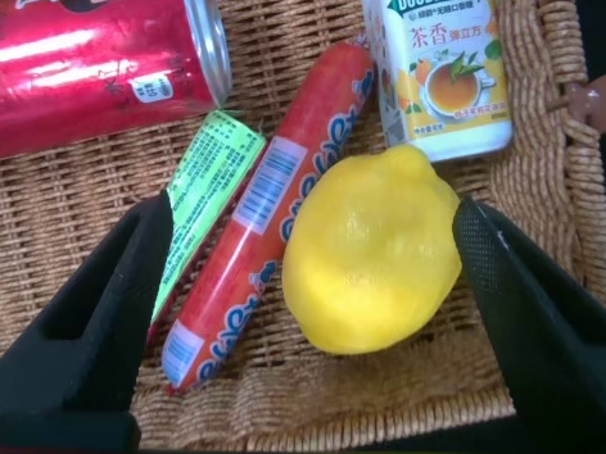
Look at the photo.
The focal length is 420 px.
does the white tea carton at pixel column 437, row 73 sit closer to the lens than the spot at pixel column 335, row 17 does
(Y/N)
Y
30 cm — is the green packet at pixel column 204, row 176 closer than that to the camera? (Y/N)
Y
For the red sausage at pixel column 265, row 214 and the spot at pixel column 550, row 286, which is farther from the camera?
red sausage at pixel column 265, row 214
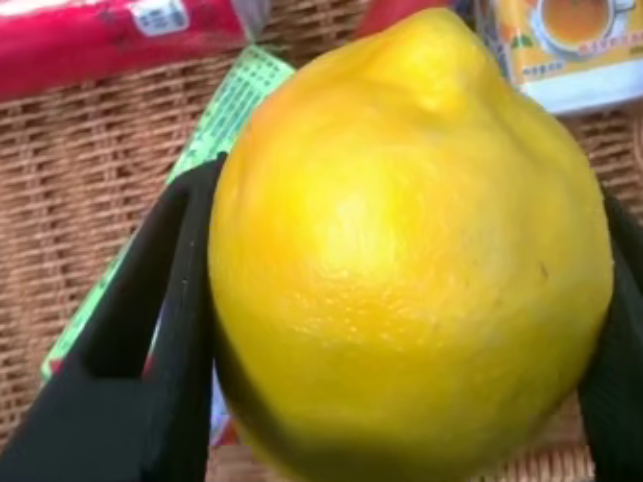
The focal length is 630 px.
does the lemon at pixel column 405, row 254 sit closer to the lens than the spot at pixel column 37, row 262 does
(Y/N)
Y
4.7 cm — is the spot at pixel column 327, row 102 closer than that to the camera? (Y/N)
N
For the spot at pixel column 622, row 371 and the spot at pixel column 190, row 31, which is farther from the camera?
spot at pixel column 190, row 31
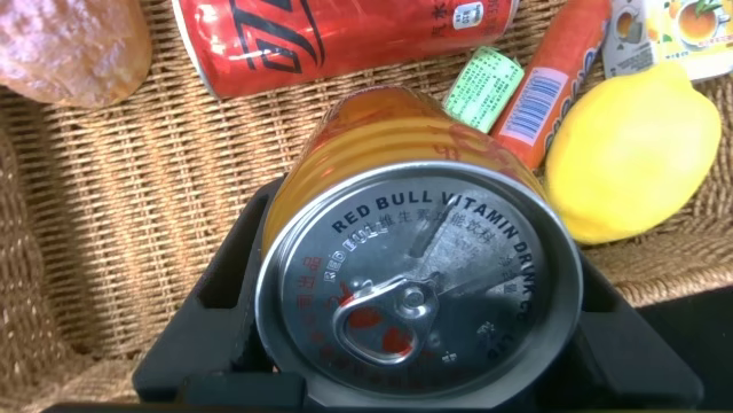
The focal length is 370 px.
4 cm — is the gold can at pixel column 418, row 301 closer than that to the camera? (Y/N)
N
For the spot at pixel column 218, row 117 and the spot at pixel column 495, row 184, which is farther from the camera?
spot at pixel column 218, row 117
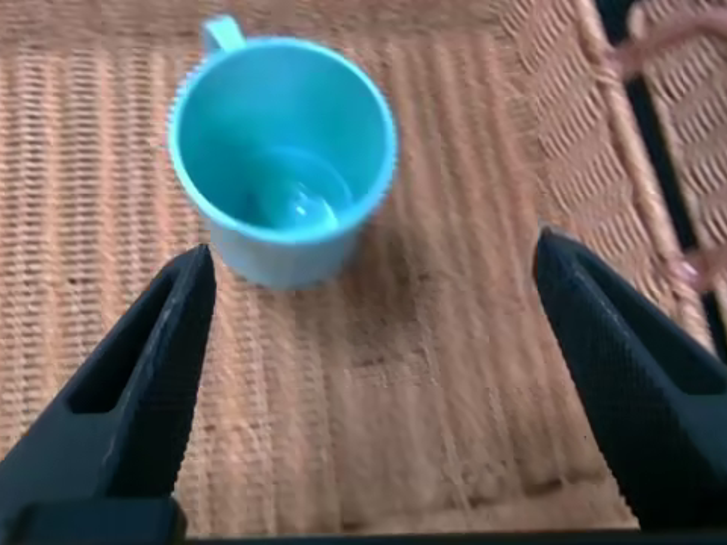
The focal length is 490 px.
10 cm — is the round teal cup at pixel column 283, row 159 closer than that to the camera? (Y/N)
N
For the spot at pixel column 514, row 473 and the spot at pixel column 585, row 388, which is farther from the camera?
spot at pixel column 514, row 473
